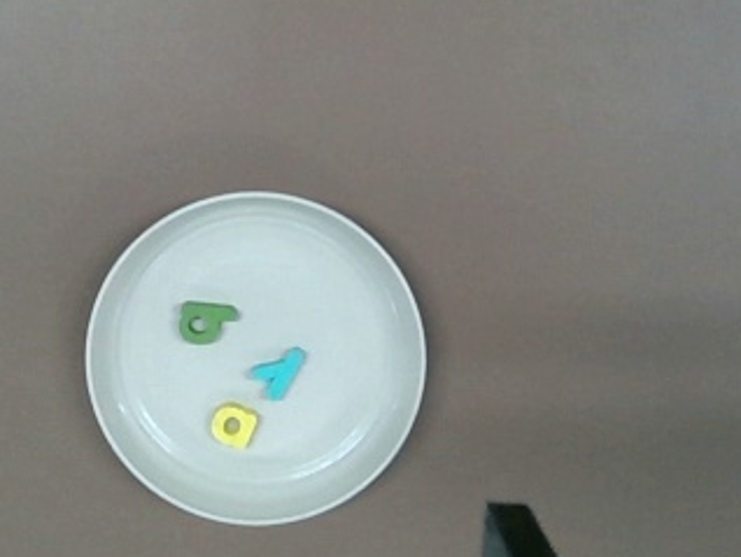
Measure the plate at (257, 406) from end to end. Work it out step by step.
Physical size ≈ 19.8 cm
Opposite edges: (87, 358), (425, 358)
Size in pixels = 425 - 87 = 338 px
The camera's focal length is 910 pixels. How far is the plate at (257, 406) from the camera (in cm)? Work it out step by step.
Depth = focal length · physical size / size in pixels = 910 · 19.8 / 338 = 53.3 cm
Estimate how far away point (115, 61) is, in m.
0.537
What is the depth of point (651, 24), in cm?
52.5
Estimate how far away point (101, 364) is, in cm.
53.2
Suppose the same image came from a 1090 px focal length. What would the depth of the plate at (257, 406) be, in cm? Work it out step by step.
Depth = focal length · physical size / size in pixels = 1090 · 19.8 / 338 = 63.9 cm
